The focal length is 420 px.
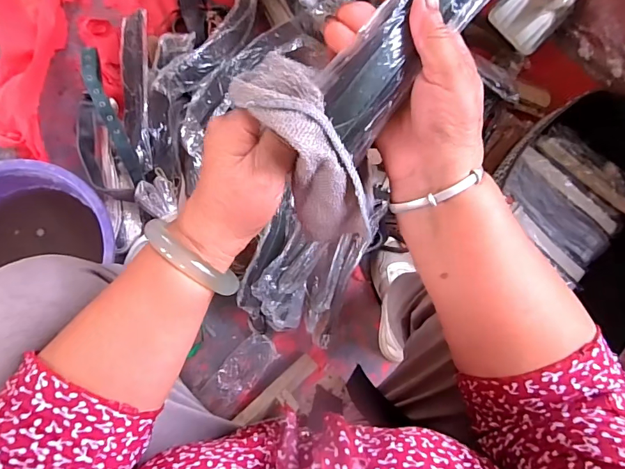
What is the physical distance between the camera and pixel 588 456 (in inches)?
9.37

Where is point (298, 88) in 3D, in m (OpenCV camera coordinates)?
(-0.008, -0.083, 0.237)

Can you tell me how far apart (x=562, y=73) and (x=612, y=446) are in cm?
94.0

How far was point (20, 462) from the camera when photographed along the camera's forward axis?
244 millimetres

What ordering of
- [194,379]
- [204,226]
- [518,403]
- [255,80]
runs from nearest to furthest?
[255,80]
[204,226]
[518,403]
[194,379]

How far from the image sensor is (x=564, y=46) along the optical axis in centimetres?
90.7

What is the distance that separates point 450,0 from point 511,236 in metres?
0.151

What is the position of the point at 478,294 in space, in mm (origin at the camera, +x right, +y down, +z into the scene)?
(111, 40, 276)

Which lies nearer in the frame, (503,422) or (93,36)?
(503,422)

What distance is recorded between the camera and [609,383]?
27.7 cm

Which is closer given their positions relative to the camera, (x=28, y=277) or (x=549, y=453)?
(x=549, y=453)

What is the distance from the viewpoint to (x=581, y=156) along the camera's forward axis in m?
0.858

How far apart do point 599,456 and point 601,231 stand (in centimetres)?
78.0

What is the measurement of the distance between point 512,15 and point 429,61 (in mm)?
771

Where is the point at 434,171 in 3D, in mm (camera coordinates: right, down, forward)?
(76, -39, 259)

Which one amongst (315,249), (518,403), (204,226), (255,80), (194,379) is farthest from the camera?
(194,379)

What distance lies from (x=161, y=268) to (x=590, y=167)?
0.924 meters

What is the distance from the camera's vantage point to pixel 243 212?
0.256 metres

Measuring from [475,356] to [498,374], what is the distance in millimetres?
19

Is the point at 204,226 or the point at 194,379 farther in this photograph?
the point at 194,379

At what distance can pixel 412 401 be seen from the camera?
1.339ft

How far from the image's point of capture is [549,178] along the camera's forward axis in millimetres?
866

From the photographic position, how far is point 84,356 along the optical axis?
0.262 meters
